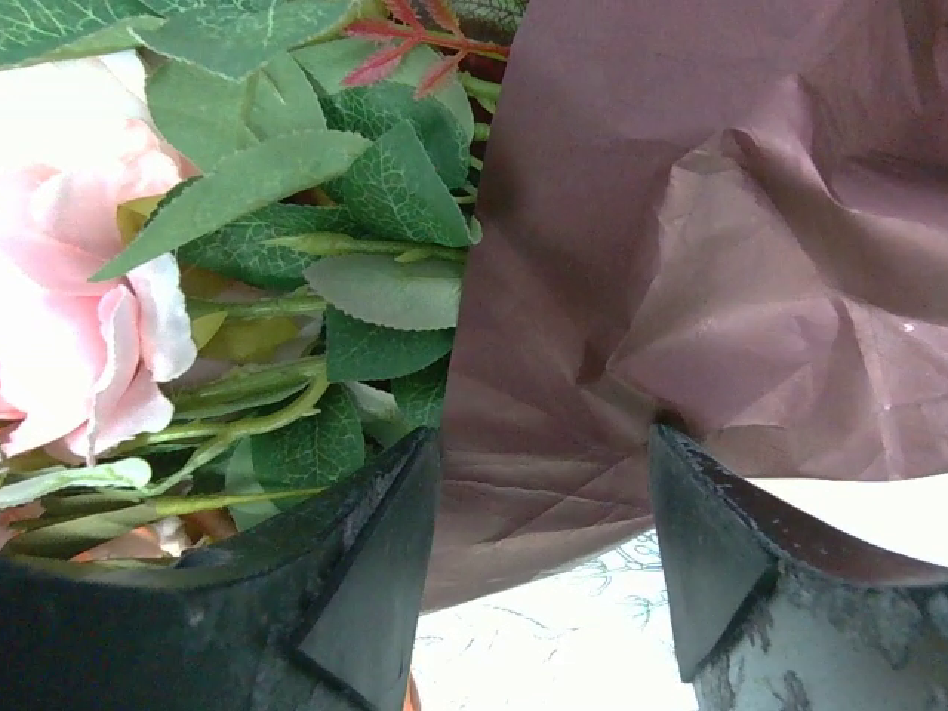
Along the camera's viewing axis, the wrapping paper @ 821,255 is 125mm out.
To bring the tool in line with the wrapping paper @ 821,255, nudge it right.
